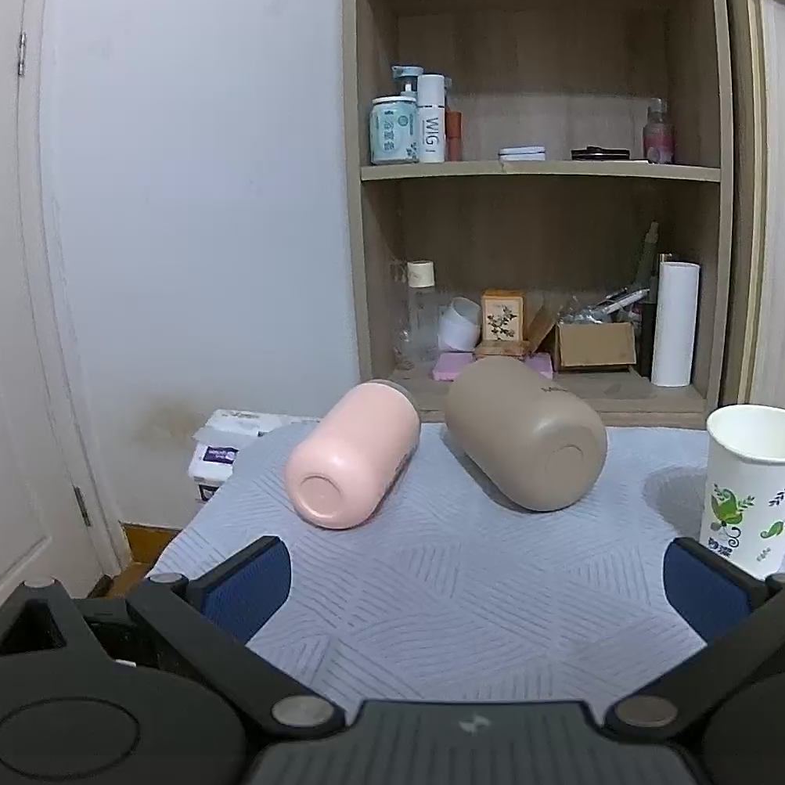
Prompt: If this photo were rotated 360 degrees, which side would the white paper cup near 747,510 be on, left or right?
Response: right

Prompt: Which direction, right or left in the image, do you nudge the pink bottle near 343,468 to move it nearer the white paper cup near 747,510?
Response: right

